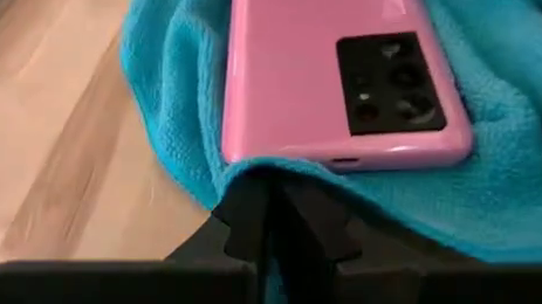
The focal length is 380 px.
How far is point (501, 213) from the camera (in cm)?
9.7
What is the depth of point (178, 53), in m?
0.144
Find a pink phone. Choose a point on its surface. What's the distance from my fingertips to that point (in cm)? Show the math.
Where the fingertips would meet: at (270, 182), depth ≈ 11.0 cm
Pink phone: at (342, 98), depth ≈ 11.3 cm
Forward = object depth - fingertip depth = 11.3 - 11.0 = 0.3 cm
Right of the fingertips ≈ 2.2 cm
Down from the fingertips ≈ -2.4 cm
Total distance = √(forward² + right² + down²) = √(0.3² + 2.2² + (-2.4)²) = 3.3 cm
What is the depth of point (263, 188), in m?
0.088
